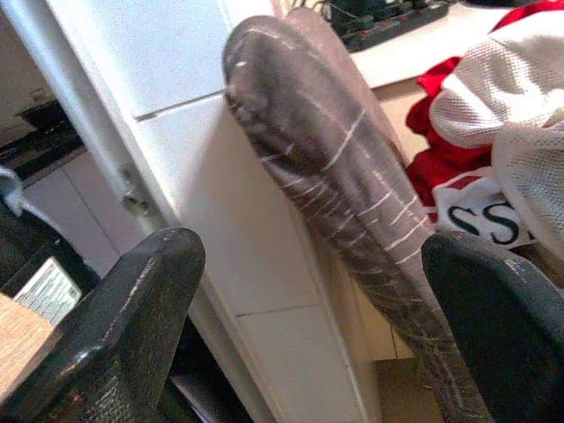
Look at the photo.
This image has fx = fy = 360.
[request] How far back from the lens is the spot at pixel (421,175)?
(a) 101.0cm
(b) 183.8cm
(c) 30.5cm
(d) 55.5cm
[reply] (c)
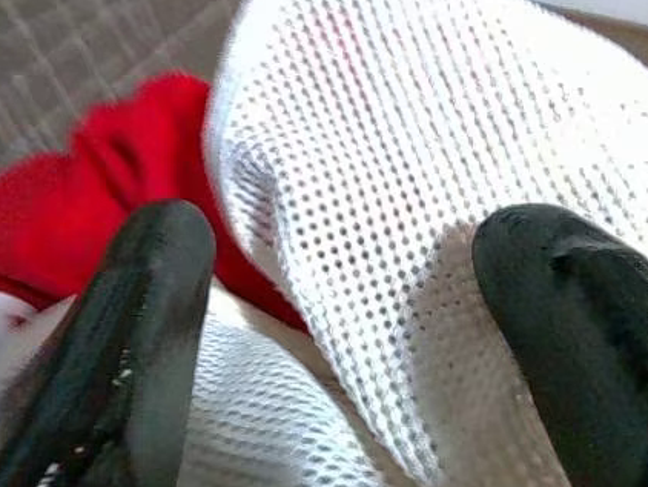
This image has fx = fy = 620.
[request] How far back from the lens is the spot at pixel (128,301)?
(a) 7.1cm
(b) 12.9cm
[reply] (a)
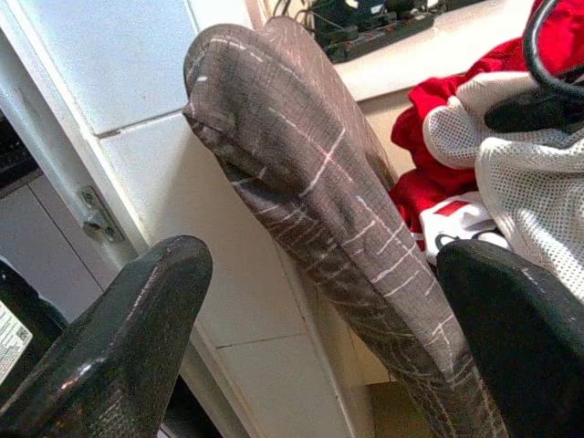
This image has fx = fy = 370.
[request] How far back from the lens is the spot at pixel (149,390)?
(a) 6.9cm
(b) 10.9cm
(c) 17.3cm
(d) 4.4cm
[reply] (a)
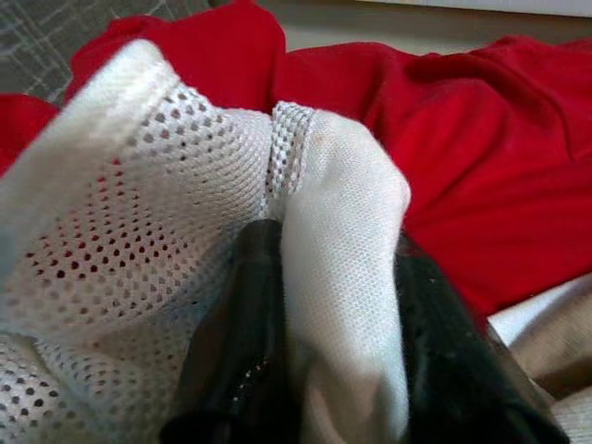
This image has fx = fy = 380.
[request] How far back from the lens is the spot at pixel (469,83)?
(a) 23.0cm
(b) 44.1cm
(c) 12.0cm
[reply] (c)
